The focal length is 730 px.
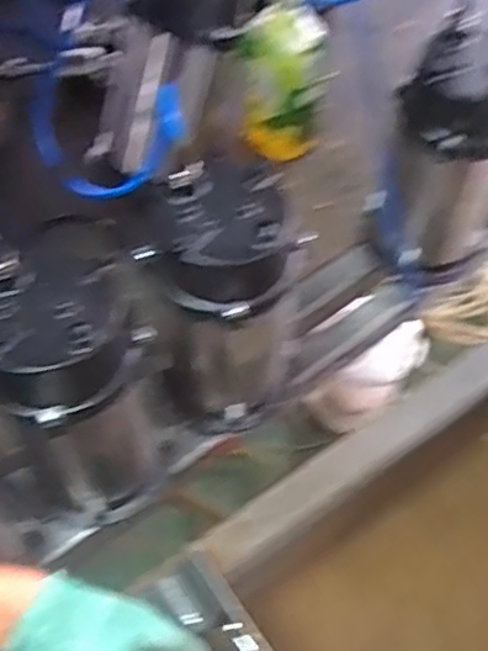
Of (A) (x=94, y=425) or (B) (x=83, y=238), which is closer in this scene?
(A) (x=94, y=425)

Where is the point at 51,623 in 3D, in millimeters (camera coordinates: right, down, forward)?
(-130, 202, 497)

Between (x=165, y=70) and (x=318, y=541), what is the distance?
545 millimetres

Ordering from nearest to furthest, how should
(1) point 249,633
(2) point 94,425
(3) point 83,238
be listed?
1. (1) point 249,633
2. (2) point 94,425
3. (3) point 83,238

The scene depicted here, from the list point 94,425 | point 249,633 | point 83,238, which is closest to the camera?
point 249,633

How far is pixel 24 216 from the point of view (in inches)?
34.66

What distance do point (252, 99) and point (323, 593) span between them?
1.949 ft

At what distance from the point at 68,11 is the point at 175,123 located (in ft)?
1.327

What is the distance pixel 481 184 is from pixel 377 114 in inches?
10.81

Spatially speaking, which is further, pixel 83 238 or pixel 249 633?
pixel 83 238

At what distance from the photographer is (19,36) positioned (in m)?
1.139

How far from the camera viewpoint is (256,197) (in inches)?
22.98

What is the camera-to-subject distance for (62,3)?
1.114 m

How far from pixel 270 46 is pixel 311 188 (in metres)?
0.179

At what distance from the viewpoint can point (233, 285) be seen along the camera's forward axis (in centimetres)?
57.2

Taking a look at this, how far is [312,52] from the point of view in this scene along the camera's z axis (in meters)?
0.835

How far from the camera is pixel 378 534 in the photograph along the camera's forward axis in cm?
82.9

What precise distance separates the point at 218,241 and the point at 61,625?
0.294 m

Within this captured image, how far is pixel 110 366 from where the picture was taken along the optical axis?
54.5 cm

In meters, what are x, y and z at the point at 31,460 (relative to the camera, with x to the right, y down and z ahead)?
(-0.210, 0.135, 0.732)

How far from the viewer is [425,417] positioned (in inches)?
29.56

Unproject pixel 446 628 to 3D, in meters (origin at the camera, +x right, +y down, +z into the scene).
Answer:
(0.221, 0.329, 0.779)
